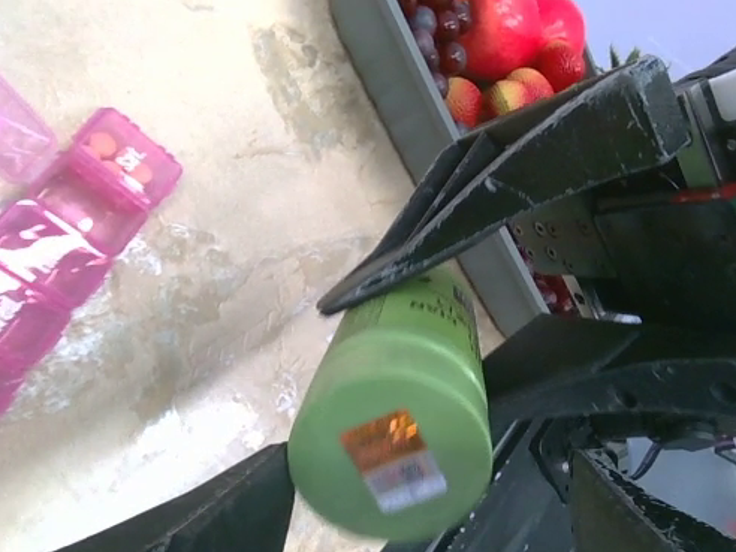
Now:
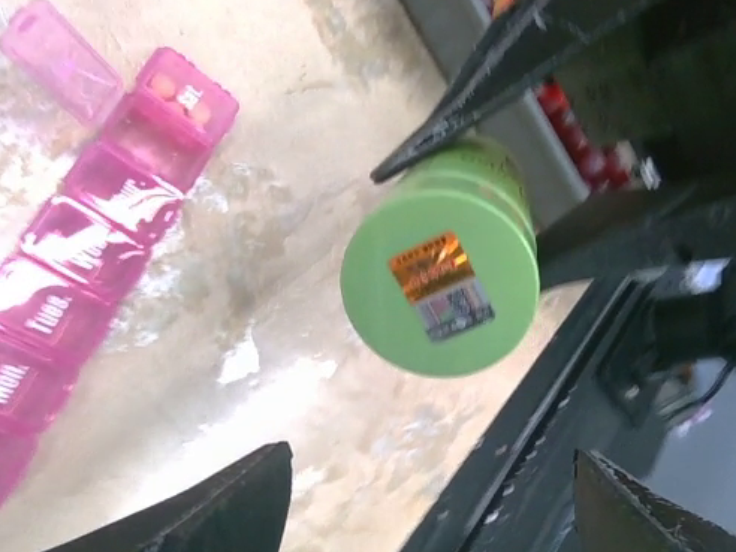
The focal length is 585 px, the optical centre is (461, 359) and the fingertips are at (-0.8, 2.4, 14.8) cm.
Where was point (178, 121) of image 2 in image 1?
[115, 182]
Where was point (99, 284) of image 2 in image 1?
[6, 350]
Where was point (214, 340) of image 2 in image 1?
[133, 407]
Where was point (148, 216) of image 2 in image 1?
[72, 277]
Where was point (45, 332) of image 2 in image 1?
out of view
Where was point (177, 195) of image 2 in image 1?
[107, 256]
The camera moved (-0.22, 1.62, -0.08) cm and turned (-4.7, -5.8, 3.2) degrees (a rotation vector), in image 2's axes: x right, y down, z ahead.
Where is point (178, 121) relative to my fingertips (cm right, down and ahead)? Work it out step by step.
In image 1: (115, 182)
Lens distortion: small
Without the rotation = (115, 182) rotated by (4.7, 5.8, -3.2) degrees = (173, 157)
Parallax in y = 157 - 121 = 36 px
Pixels from centre = 157 - 359 = -202 px
Depth = (focal length · move down - pixels from centre · move ahead) / parallax = (585 · 1.62 - (-202) · (-0.08)) / 36 = (947.7 - 16.16) / 36 = 931.54 / 36 = 25.9 cm
Right of the camera ≈ -12.7 cm
Down from the camera ≈ -10.6 cm
From the fingertips = (right, down, depth) - fingertips = (-12.7, -10.6, 25.9) - (-0.8, 2.4, 14.8) = (-11.9, -13.0, 11.1) cm
Is that point where the fingertips would close? no
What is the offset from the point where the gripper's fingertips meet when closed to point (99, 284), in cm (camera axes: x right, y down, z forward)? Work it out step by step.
In image 1: (6, 350)
Lens distortion: small
Without the rotation = (6, 350) rotated by (4.7, 5.8, -3.2) degrees = (92, 326)
Parallax in y = 326 - 284 = 42 px
Pixels from centre = 326 - 359 = -33 px
Depth = (focal length · move down - pixels from centre · move ahead) / parallax = (585 · 1.62 - (-33) · (-0.08)) / 42 = (947.7 - 2.64) / 42 = 945.06 / 42 = 22.5 cm
Right of the camera ≈ -14.1 cm
Down from the camera ≈ -2.9 cm
From the fingertips = (right, down, depth) - fingertips = (-14.1, -2.9, 22.5) - (-0.8, 2.4, 14.8) = (-13.3, -5.3, 7.7) cm
Is that point where the fingertips would close? no
